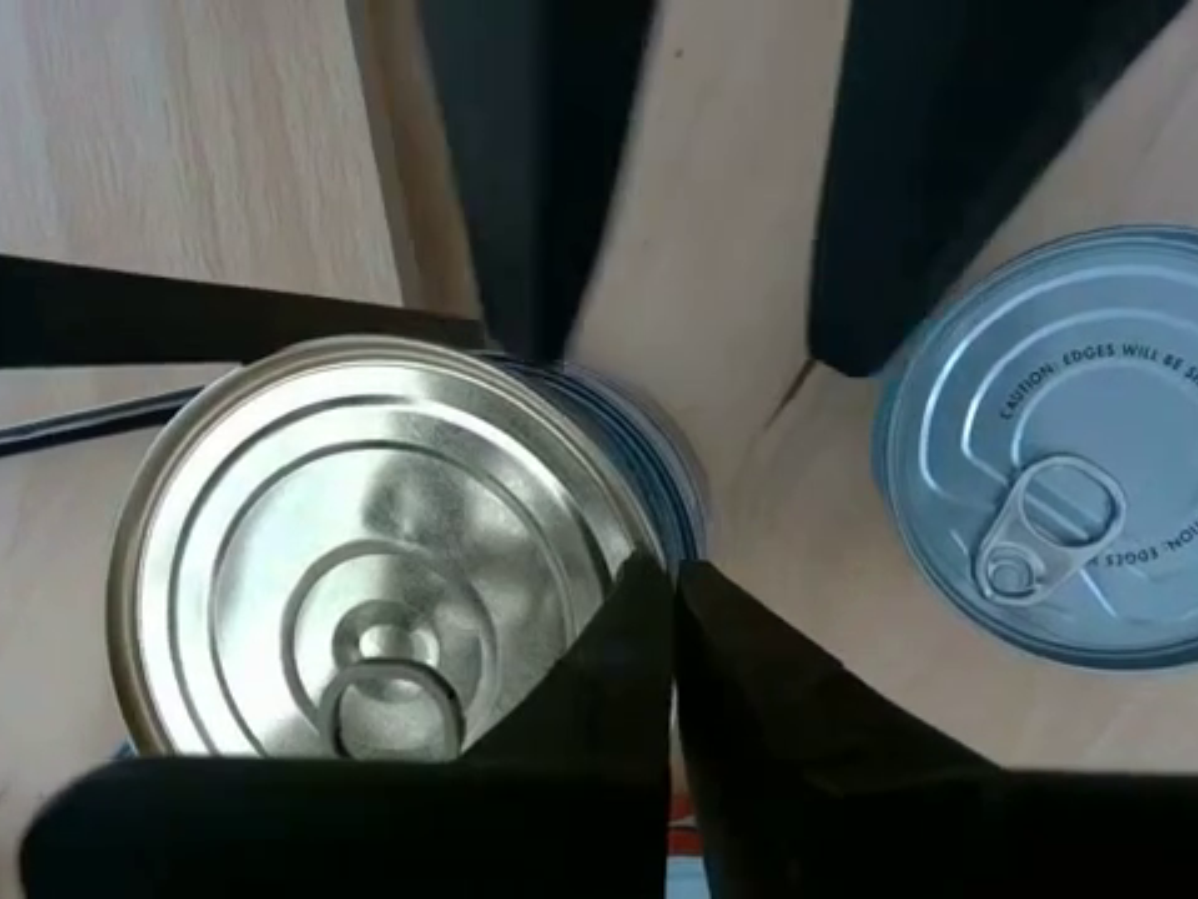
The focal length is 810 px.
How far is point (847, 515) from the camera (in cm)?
19.8
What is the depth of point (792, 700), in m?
0.067
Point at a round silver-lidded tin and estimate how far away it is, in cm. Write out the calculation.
Location: (1121, 423)
Edge pixels: (1118, 228), (1118, 668)
Span in the image = 668 - 228 = 440 px
Actual span ≈ 8.6 cm
Distance from the camera = focal length * actual span / span in the image = 810 * 8.6 / 440 = 15.8 cm
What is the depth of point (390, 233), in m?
0.170
